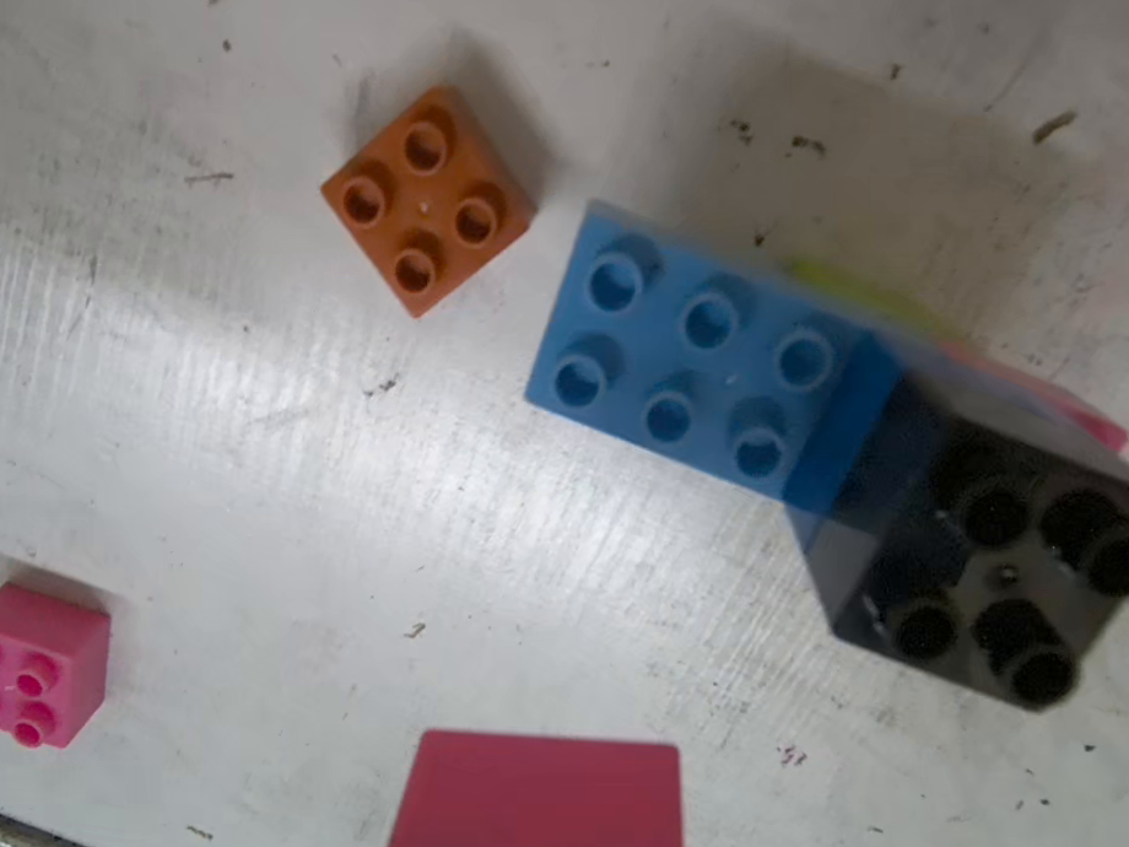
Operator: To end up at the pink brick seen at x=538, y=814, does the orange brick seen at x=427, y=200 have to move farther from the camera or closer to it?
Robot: Closer
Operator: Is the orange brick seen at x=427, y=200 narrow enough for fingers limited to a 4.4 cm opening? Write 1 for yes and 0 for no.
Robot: 1
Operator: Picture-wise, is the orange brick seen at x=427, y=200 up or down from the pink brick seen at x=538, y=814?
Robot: Up
